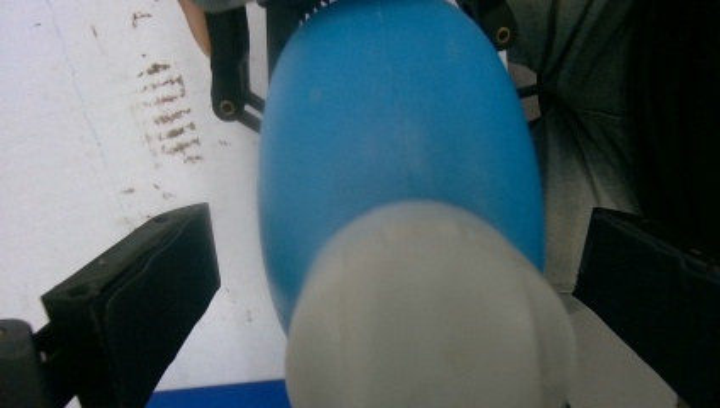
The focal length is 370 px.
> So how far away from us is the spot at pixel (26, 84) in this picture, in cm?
26.3
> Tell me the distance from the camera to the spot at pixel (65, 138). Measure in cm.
27.2
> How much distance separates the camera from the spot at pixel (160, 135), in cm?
26.9
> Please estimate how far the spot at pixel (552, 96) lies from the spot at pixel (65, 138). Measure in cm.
48.1
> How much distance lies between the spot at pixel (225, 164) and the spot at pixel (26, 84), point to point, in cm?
15.1
